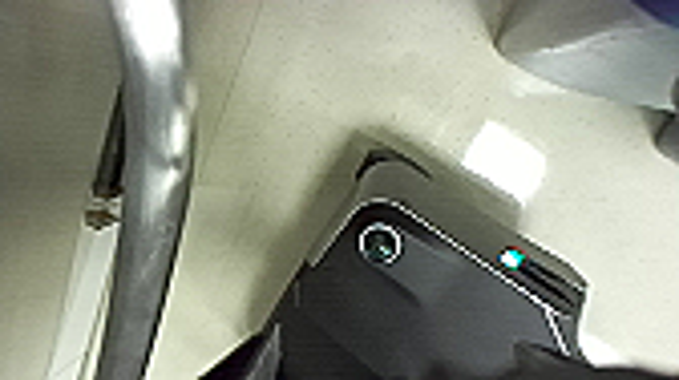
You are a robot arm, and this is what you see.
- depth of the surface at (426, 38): 63.8 centimetres
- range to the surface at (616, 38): 33.4 centimetres
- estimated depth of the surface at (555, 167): 63.7 centimetres
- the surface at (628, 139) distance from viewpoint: 59.9 centimetres
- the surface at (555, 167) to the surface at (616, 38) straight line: 34.3 centimetres
